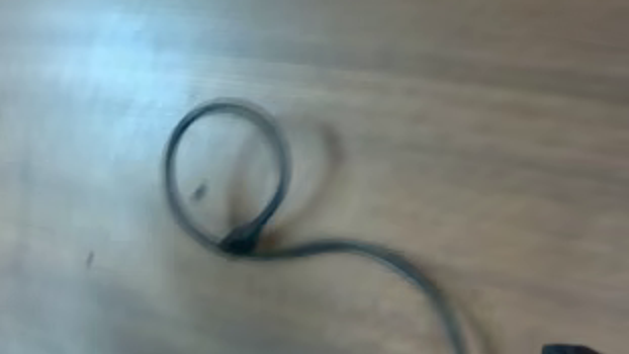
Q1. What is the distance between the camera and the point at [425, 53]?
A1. 0.359 m

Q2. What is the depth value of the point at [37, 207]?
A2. 0.435 m

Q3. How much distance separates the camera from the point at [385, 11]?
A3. 0.366 m

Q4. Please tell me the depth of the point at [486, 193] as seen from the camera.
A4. 0.350 m

